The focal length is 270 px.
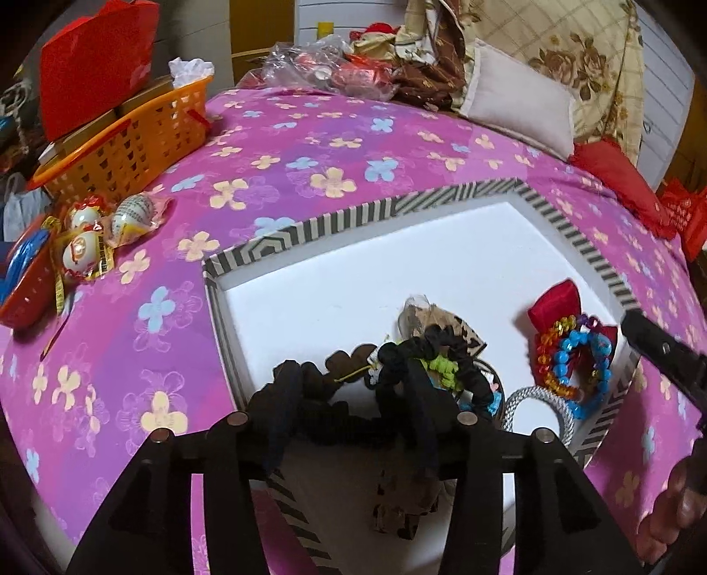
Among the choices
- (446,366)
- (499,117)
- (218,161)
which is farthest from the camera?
(499,117)

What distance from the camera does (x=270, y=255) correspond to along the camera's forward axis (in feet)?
0.60

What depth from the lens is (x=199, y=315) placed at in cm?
17.5

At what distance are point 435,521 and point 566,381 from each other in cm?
12.5

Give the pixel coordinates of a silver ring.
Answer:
(537, 409)

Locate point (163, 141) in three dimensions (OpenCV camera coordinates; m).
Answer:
(-0.278, -0.227, 0.276)

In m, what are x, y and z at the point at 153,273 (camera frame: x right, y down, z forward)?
(-0.179, -0.021, 0.195)

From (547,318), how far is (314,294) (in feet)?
0.54

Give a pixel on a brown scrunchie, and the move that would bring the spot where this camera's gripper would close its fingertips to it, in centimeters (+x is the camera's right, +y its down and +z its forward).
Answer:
(309, 384), offset (-2.3, 1.1, 0.5)

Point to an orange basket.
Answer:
(128, 141)

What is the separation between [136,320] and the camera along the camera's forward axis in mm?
167

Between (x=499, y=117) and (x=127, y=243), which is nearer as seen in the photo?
(x=127, y=243)

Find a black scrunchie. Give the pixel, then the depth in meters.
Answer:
(435, 349), 0.127 meters

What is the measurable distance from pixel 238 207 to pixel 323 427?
220mm

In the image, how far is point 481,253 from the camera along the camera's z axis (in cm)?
22.4

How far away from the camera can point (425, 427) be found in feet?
0.25

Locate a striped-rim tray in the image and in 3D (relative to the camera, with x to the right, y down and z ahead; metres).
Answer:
(336, 221), at (-0.013, -0.055, 0.192)

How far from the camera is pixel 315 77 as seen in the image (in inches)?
24.64

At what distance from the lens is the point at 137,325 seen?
0.17 metres

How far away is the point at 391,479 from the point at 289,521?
0.172ft

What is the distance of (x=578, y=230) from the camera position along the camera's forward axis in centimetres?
21.1

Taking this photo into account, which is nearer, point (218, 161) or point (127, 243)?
point (127, 243)

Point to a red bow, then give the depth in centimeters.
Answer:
(554, 303), 15.2 centimeters
